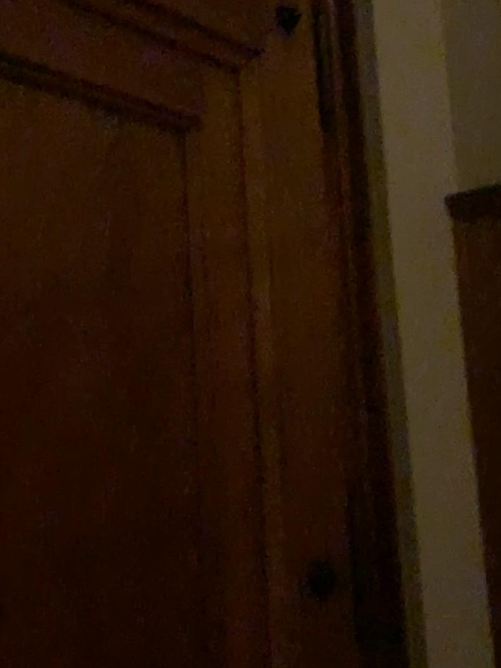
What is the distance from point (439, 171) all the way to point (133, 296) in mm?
966

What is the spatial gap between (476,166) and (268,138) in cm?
67

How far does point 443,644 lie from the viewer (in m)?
2.08

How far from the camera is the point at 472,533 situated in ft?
7.20

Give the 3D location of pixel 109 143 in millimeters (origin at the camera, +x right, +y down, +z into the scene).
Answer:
(-222, -302, 1572)

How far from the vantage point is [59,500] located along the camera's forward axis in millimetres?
1423

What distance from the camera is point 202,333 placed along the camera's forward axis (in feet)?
5.54

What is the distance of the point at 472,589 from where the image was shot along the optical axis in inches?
85.5

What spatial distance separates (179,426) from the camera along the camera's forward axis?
5.34ft

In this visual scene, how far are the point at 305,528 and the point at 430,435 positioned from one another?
0.42 metres

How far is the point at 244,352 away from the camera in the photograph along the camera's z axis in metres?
1.76

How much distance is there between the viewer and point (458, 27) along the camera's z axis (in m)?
2.35

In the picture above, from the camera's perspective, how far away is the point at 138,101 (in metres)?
1.62

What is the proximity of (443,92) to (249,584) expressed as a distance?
1.26 metres

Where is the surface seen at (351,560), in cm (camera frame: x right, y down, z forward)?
(20, 44, 195)

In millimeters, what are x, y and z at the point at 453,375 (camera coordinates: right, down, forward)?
(455, 93, 2209)
